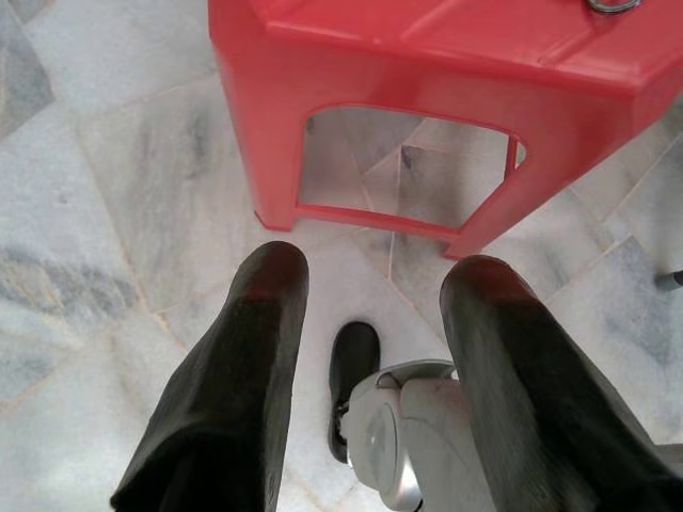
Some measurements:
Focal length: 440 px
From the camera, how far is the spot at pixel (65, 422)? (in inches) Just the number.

24.7

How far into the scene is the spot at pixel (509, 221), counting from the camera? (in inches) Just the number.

17.4

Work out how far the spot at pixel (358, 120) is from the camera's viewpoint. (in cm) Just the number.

67.4

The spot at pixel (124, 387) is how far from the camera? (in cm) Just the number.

63.1

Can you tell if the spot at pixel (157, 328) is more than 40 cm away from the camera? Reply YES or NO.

YES

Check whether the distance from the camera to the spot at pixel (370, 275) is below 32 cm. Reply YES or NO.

NO

